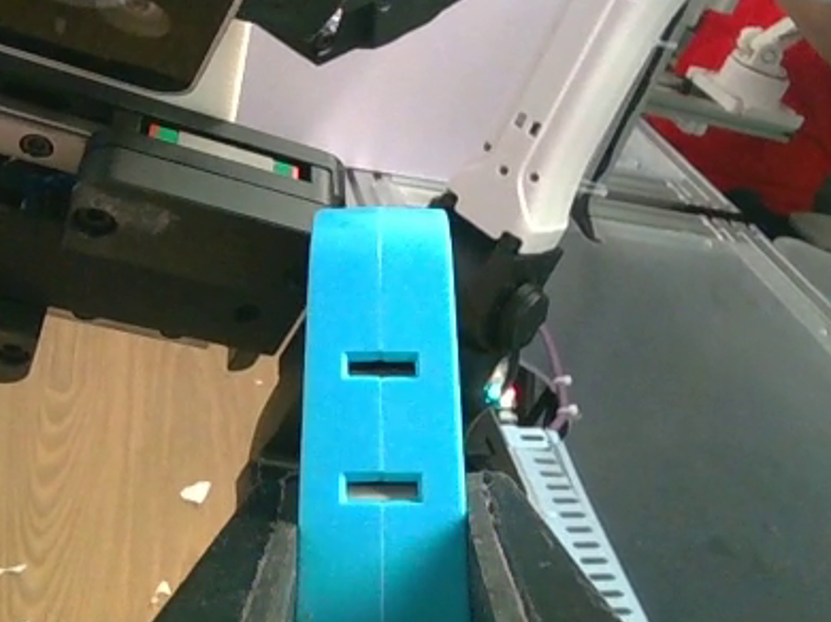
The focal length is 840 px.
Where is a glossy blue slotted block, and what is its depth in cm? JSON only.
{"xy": [384, 614], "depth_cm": 7.5}
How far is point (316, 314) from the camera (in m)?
0.090
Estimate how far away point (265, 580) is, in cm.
6.9
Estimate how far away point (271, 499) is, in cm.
8.5
